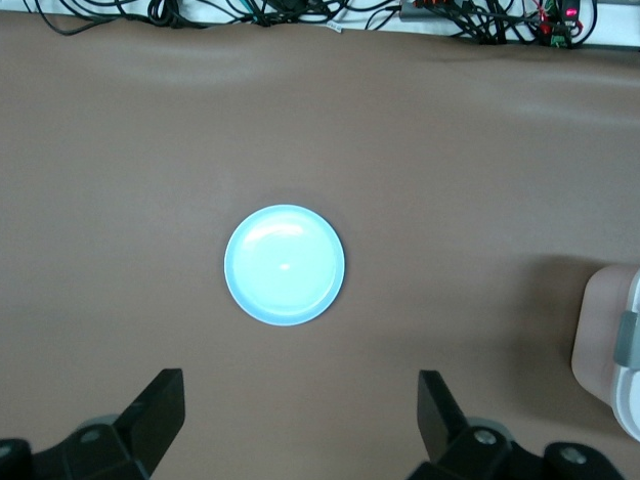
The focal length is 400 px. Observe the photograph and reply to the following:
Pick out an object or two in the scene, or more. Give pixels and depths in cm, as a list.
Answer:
- light blue plate (284, 265): 62.1 cm
- white box (619, 351): 45.7 cm

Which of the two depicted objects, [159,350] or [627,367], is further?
[159,350]

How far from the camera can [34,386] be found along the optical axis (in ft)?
2.103

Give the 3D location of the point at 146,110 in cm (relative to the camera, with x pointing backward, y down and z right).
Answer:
(-64.8, -21.2, -28.1)

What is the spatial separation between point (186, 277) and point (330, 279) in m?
0.229

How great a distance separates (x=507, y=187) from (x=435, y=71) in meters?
0.217

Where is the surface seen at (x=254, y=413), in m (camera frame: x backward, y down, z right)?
(-0.622, 0.274, -0.103)

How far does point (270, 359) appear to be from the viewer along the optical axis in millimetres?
624

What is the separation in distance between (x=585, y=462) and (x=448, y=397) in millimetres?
41

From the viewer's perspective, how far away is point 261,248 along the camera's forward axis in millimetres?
623

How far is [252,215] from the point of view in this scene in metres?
0.614

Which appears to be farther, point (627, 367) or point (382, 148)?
point (382, 148)

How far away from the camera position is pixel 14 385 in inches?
25.30

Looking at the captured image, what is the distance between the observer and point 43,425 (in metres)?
0.638

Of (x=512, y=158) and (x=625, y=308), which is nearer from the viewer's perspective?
(x=625, y=308)

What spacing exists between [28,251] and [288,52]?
1.748ft

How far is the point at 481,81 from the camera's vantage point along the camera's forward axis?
0.624 metres

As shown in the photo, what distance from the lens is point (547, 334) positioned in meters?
0.604
